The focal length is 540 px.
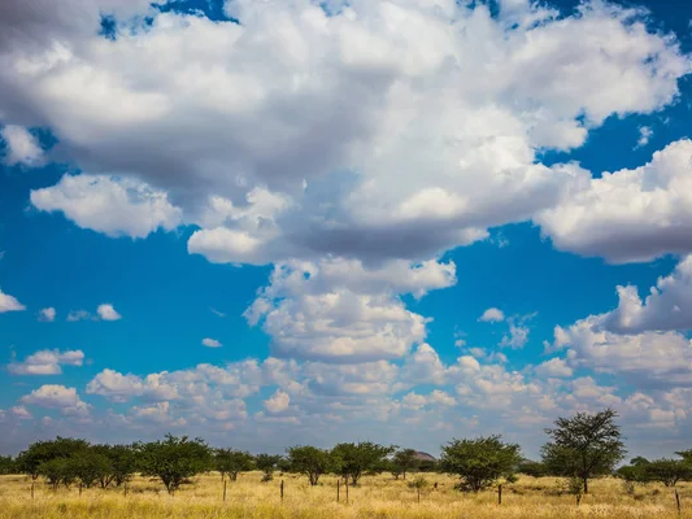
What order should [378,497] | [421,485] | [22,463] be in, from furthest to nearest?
[22,463]
[421,485]
[378,497]

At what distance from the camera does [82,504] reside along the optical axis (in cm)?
2656

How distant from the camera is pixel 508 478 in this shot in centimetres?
6390

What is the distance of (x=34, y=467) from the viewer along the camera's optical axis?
67923mm

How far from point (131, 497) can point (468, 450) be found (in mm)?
30913

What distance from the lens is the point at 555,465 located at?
177 feet

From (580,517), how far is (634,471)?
49934mm

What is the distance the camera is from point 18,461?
68721mm

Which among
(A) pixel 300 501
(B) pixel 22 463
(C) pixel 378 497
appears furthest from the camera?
(B) pixel 22 463

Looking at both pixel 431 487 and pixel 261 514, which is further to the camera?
pixel 431 487

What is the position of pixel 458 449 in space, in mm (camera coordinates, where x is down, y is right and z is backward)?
(18011, 10645, -51429)

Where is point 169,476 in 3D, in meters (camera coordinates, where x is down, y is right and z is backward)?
(19.98, -16.21, -49.11)

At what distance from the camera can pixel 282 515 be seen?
82.3 feet

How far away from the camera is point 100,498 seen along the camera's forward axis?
93.8 ft

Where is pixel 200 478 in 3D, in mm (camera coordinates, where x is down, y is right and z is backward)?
(31211, -20735, -76381)

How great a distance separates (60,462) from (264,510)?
40256mm

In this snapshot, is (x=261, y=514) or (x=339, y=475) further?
(x=339, y=475)

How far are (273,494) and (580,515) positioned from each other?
22.9m

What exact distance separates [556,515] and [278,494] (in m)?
22.1

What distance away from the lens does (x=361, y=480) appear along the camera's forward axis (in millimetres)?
74952

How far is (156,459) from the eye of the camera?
158ft

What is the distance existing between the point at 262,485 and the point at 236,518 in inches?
1417
